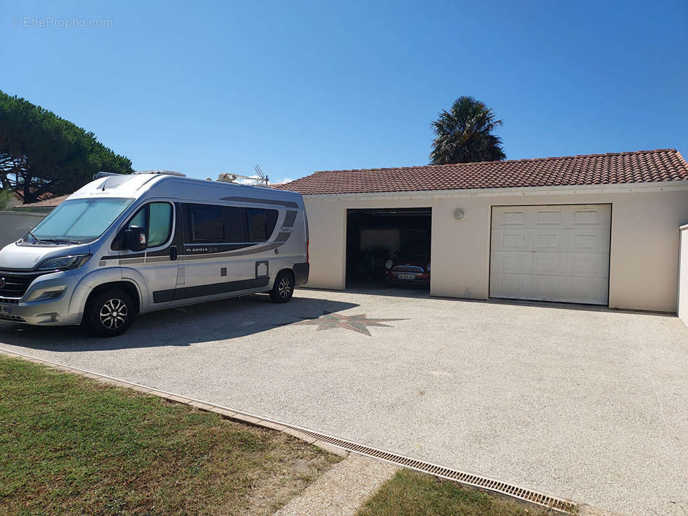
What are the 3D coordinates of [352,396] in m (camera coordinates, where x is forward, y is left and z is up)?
(4.71, -0.08, -1.40)

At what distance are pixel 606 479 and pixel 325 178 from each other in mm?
14313

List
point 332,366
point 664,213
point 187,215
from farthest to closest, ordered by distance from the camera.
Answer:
point 664,213 > point 187,215 > point 332,366

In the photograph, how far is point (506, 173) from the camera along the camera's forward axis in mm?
13062

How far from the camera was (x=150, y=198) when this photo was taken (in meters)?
7.66

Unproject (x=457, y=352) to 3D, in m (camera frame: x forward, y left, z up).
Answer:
(6.58, -1.60, -1.34)

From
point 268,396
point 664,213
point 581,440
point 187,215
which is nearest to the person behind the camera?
point 581,440

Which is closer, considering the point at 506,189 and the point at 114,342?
the point at 114,342

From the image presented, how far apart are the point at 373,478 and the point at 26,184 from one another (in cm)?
3125

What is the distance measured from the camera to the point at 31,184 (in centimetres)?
2734

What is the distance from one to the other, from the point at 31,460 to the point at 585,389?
506 centimetres

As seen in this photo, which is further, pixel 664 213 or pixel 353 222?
pixel 353 222

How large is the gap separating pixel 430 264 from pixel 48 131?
24725 millimetres

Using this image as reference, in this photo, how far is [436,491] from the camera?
9.59 feet

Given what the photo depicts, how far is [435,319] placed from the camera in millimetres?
9156

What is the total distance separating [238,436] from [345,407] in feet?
3.74

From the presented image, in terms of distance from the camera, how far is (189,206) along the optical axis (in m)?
8.35

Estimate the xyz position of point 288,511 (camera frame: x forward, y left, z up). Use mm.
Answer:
(2697, 323, -1467)

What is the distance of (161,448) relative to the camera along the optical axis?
3.34 m

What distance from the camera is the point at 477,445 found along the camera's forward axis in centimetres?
364

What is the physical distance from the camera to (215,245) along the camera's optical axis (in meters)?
8.84

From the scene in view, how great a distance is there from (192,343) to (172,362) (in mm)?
1081

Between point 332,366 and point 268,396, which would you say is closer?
point 268,396
